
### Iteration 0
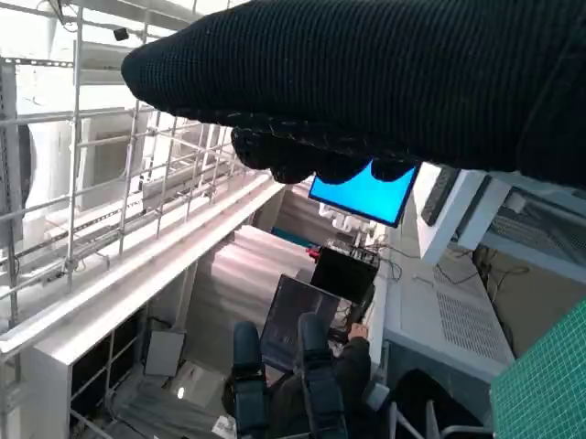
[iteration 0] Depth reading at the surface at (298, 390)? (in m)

Close to 1.35 metres.


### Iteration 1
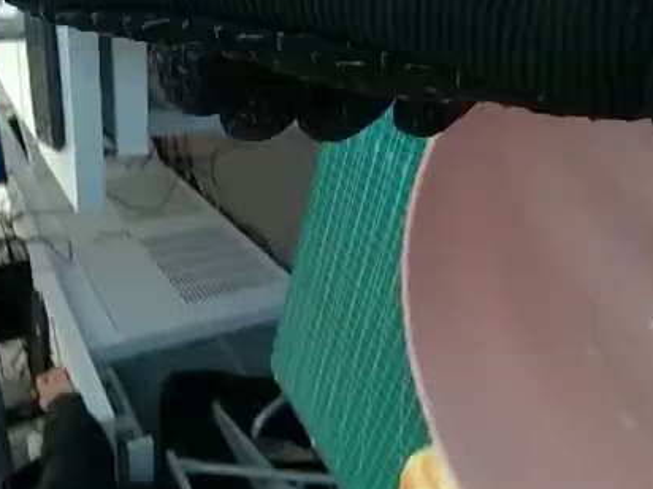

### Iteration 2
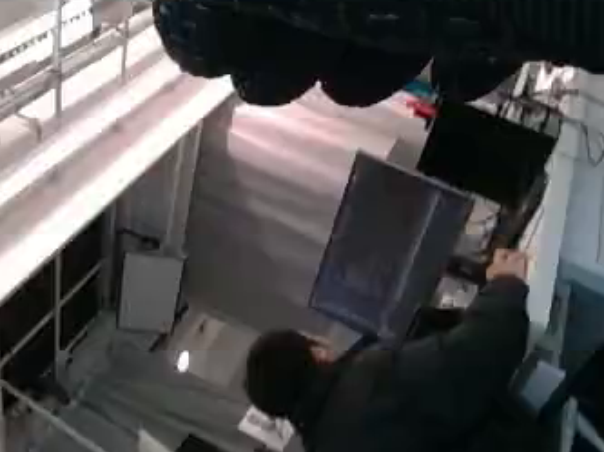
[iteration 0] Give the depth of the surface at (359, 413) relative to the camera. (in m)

It's roughly 1.40 metres from the lens.

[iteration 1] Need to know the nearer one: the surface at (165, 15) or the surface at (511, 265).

The surface at (165, 15) is closer.

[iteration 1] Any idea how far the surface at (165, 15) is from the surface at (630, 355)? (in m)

Around 0.17 metres.

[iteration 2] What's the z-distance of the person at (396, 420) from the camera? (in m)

Its depth is about 1.22 metres.

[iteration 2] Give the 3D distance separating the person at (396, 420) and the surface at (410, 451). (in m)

Estimated: 0.05 metres.

